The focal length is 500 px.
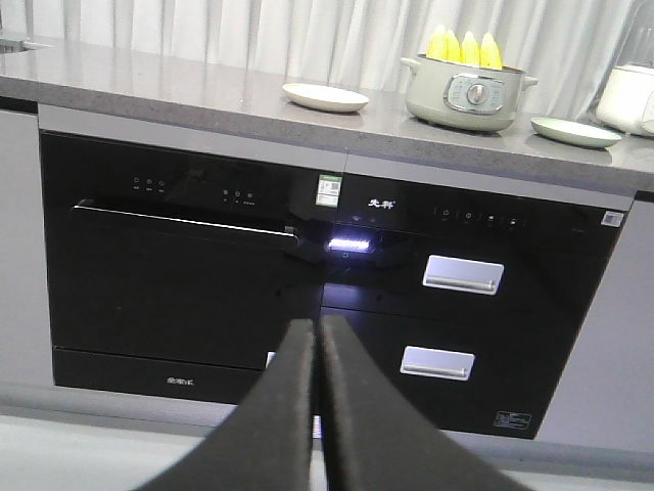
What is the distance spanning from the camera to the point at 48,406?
123.6cm

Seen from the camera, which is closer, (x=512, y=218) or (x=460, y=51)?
(x=512, y=218)

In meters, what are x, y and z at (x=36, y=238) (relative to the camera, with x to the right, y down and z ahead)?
(-0.570, 0.029, 1.048)

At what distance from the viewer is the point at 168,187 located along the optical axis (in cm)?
101.0

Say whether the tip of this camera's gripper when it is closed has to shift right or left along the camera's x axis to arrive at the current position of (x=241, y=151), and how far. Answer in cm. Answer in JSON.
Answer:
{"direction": "left", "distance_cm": 14.2}

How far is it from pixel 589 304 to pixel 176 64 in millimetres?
1176

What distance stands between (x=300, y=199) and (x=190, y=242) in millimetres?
247

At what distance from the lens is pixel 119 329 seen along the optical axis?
1135 mm

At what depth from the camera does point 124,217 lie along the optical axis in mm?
1019

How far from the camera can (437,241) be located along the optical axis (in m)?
1.06

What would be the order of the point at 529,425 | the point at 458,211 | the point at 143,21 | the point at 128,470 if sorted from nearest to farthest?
the point at 458,211 → the point at 128,470 → the point at 529,425 → the point at 143,21

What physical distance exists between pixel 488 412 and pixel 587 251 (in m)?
0.46

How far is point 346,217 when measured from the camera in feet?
3.41

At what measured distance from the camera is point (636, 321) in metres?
1.14

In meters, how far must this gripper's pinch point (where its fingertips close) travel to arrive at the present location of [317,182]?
0.90

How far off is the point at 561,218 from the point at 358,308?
0.46m

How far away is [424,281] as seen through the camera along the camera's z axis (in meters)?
1.10

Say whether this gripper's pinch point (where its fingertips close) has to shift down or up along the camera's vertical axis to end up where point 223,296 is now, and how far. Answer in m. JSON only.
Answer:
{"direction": "down", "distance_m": 0.126}

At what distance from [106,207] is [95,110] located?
192mm

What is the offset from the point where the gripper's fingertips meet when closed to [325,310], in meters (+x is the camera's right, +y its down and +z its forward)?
(0.023, 0.161, 1.006)

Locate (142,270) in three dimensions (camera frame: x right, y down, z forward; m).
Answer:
(-0.364, 0.097, 1.076)

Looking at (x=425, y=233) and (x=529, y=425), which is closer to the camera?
(x=425, y=233)

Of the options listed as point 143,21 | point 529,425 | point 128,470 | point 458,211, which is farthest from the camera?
point 143,21

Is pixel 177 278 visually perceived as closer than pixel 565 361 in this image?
Yes

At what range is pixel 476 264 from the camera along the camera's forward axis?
1.08m

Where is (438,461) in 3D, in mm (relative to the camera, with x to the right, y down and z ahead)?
(15, 30, 64)

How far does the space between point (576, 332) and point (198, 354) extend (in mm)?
858
